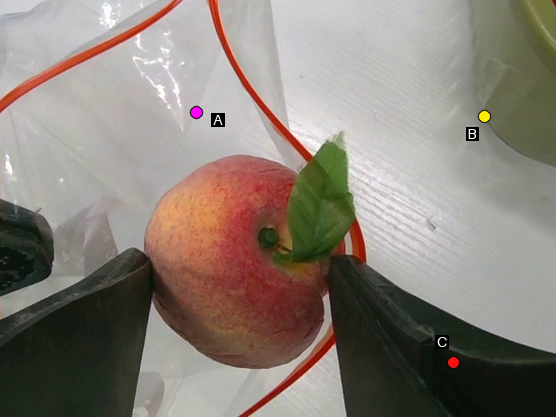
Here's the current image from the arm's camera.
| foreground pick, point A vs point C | point C |
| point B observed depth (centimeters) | 31.8 |
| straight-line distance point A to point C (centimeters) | 33.0 |
